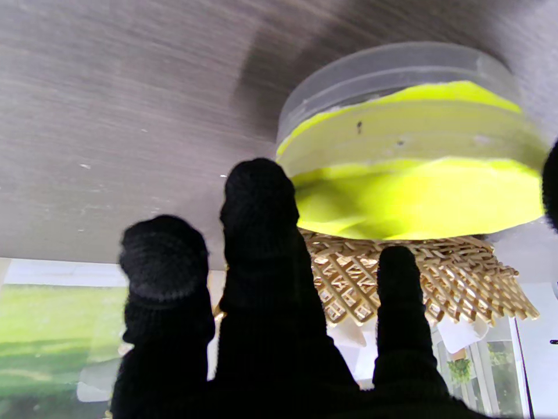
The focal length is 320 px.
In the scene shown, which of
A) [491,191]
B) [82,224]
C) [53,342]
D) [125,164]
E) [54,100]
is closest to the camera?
[491,191]

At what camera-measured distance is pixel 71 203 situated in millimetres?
225

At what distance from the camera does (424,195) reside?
0.285 ft

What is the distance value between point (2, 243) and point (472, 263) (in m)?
0.482

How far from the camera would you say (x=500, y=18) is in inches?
3.00

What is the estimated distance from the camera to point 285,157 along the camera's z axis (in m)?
0.097

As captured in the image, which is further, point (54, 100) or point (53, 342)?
point (53, 342)

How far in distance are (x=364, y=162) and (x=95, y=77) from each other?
0.290ft

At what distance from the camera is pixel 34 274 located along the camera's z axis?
1.617 feet

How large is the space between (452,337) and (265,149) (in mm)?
1117

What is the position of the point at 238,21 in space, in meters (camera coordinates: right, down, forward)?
(-0.010, -0.048, 0.081)

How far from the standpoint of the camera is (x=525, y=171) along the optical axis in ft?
0.239

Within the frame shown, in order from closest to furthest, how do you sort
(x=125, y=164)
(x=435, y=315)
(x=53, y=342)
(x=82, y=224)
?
(x=125, y=164) < (x=435, y=315) < (x=82, y=224) < (x=53, y=342)

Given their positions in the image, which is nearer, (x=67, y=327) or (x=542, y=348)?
(x=67, y=327)

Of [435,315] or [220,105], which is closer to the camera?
[220,105]

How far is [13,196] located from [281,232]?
0.725 ft

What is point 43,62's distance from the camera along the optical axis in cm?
9.8

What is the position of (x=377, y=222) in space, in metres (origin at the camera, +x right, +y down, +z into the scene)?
(0.035, 0.004, 0.110)

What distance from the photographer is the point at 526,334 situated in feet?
4.461

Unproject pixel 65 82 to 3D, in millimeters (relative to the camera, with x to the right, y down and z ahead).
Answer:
(-69, -41, 106)

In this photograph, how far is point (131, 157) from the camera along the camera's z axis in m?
0.157

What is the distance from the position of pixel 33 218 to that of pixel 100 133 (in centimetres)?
18.1

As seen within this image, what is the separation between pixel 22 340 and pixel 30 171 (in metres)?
0.407
